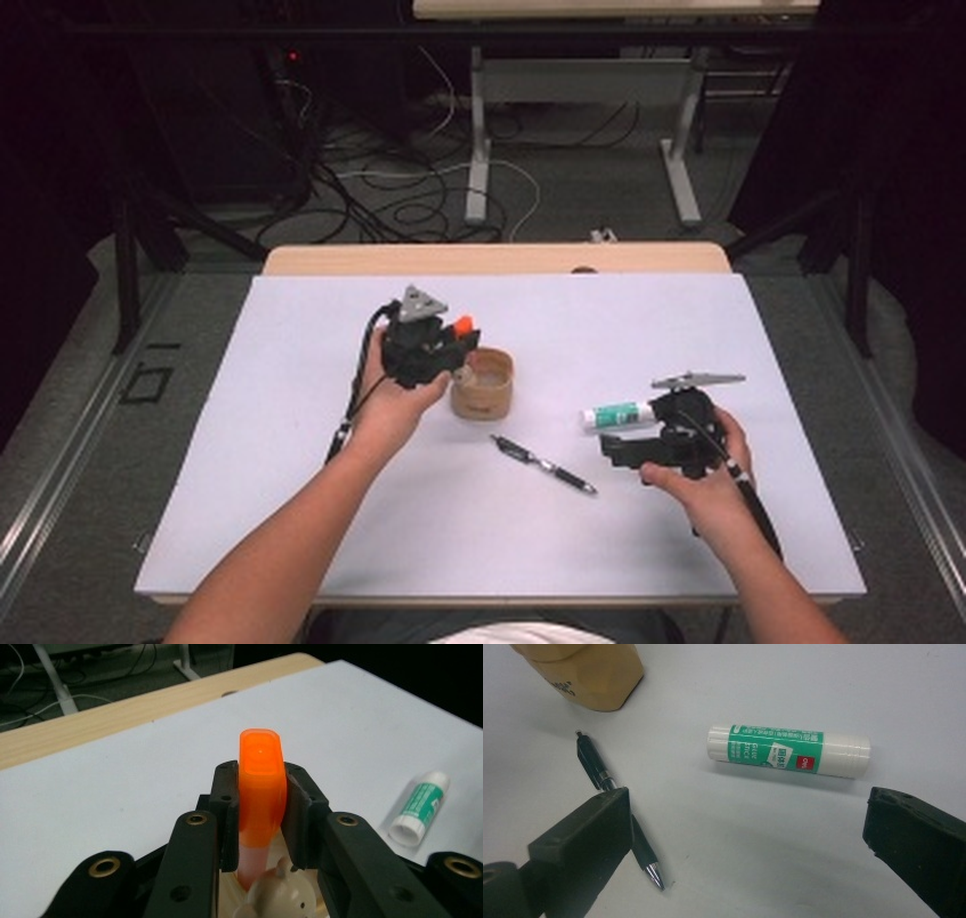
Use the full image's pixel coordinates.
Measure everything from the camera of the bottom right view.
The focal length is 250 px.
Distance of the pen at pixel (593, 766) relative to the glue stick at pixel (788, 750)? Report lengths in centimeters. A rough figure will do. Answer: 14
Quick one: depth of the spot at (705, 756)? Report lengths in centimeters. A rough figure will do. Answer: 18
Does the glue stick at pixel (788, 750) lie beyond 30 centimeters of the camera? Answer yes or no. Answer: no
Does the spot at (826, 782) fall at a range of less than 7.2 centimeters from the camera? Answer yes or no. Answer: no
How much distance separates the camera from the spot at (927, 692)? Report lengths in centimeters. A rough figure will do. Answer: 17
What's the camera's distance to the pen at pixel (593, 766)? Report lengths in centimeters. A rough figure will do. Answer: 19
